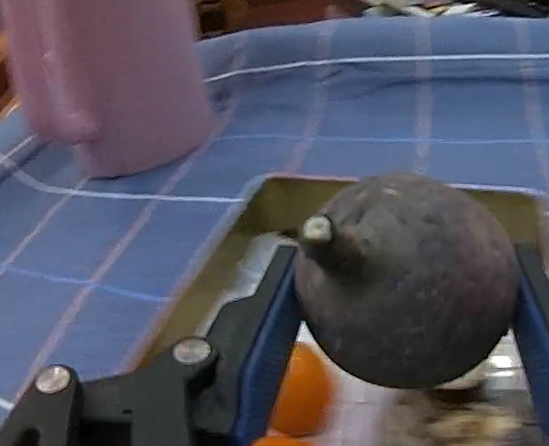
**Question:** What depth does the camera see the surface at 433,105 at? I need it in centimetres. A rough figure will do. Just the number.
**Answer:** 38

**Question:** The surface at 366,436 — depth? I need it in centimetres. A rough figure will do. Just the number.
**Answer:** 18

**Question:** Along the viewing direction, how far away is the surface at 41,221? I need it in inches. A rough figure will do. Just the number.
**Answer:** 14

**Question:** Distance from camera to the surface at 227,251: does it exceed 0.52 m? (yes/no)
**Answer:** no

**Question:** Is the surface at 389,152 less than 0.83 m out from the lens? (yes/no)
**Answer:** yes

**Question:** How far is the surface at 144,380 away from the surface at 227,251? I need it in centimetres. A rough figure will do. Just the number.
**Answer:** 16

